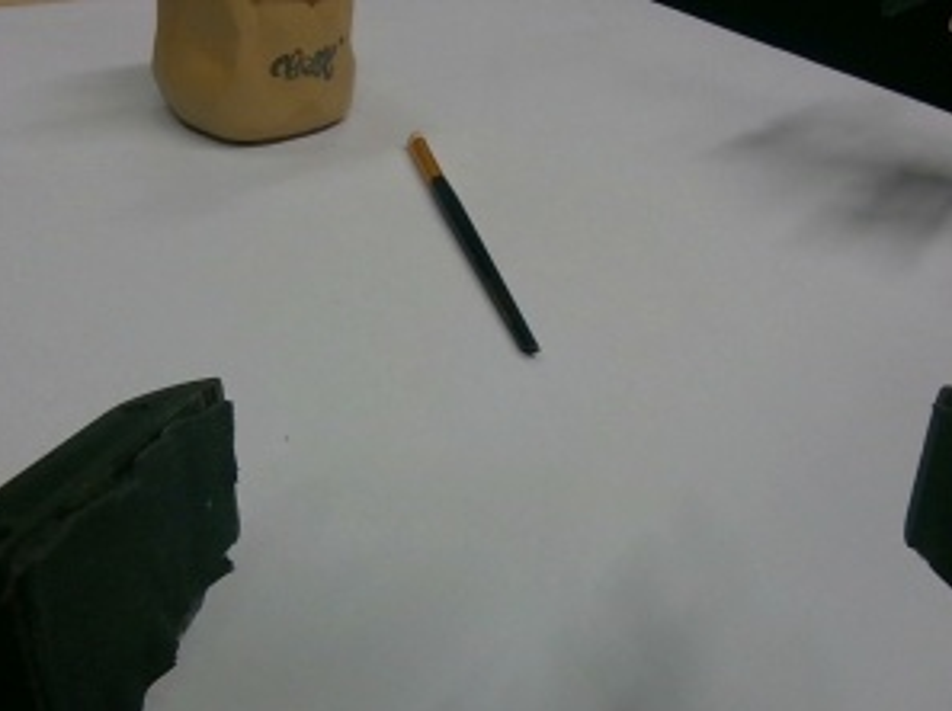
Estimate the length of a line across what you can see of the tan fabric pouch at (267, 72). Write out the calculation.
Actual size ≈ 8.1 cm
Opposite edges: (155, 72), (354, 72)
Size in the image = 354 − 155 = 199 px
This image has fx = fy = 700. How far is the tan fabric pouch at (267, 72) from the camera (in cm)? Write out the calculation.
Depth = focal length × actual size / size in the image = 700 × 8.1 / 199 = 28.5 cm
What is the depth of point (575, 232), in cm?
29.0
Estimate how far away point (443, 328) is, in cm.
22.5
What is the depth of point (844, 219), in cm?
35.7
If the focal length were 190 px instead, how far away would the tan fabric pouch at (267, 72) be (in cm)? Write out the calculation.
Depth = focal length × actual size / size in the image = 190 × 8.1 / 199 = 7.7 cm
